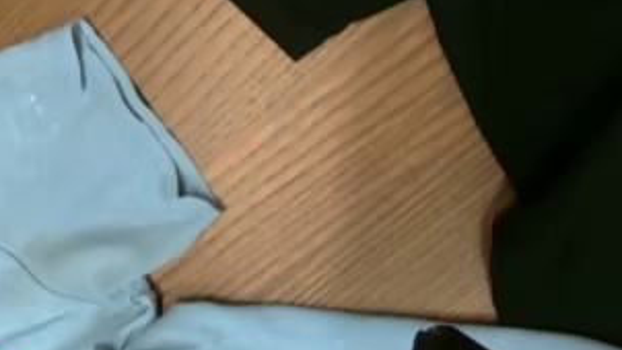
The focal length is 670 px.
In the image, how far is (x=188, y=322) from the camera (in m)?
0.40

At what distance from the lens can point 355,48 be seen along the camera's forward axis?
14.73 inches

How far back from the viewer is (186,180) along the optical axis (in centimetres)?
39.1

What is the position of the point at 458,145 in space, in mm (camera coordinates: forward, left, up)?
(380, -77, 17)

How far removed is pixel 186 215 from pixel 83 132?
0.263 feet

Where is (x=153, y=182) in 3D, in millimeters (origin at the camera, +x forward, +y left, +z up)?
(392, 94, -5)

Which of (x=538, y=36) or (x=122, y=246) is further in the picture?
(x=122, y=246)

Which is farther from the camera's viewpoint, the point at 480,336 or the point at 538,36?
the point at 480,336

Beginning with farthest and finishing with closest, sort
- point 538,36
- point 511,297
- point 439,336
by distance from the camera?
point 511,297 → point 538,36 → point 439,336

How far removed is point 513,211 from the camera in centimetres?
38.1

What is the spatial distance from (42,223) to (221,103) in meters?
0.14

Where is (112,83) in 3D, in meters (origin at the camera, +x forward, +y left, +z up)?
(0.383, 0.118, 0.054)

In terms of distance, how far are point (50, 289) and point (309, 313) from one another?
16.1 centimetres

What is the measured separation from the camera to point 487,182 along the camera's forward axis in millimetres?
383

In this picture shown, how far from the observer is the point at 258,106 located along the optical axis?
382 mm

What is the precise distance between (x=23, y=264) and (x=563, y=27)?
0.34 meters

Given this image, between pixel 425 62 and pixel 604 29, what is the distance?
0.09 metres

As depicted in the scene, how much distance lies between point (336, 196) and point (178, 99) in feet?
0.35

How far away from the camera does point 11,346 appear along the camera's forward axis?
41.3 cm

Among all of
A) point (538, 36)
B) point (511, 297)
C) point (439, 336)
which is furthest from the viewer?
point (511, 297)

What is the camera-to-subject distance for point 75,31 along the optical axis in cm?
37.8

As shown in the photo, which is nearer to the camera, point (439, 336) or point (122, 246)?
point (439, 336)

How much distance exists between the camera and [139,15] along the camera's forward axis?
376 millimetres
